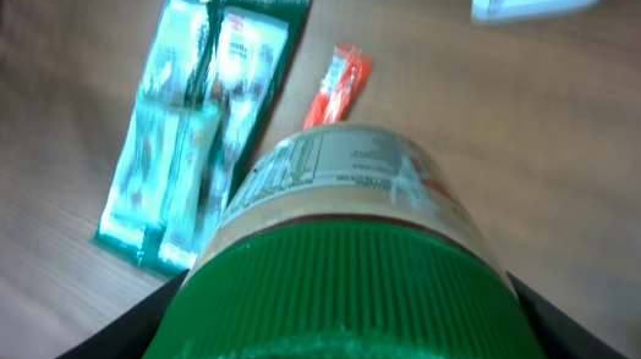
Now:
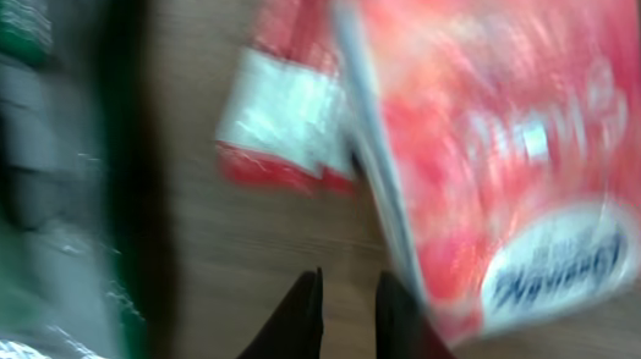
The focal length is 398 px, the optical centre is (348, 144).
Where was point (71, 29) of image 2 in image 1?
[235, 160]
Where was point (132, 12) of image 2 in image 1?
[250, 155]
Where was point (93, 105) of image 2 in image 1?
[234, 179]
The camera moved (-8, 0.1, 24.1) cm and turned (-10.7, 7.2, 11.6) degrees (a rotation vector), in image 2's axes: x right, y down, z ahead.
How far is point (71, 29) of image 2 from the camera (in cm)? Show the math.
Match in image 1: (235, 160)
Lens distortion: small
With the camera's turn undone = (235, 160) rotated by (10.7, -7.2, -11.6) degrees = (176, 114)
Disparity in x = 176 − 71 = 105 px
Pixels from centre = 176 − 348 = -172 px
Depth = (focal length × move right − pixels from centre × move ahead) / disparity = (398 × (-8) − (-172) × 24.1) / 105 = (-3184 − (-4145.2)) / 105 = 961.2 / 105 = 9.2 cm
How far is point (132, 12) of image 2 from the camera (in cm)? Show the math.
Match in image 1: (250, 155)
Lens distortion: small
With the camera's turn undone = (250, 155) rotated by (10.7, -7.2, -11.6) degrees = (191, 105)
Disparity in y = 105 − 12 = 93 px
Pixels from centre = 105 − 144 = -39 px
Depth = (focal length × move down − pixels from centre × move ahead) / disparity = (398 × 0.1 − (-39) × 24.1) / 93 = (39.8 − (-939.9)) / 93 = 979.7 / 93 = 10.5 cm
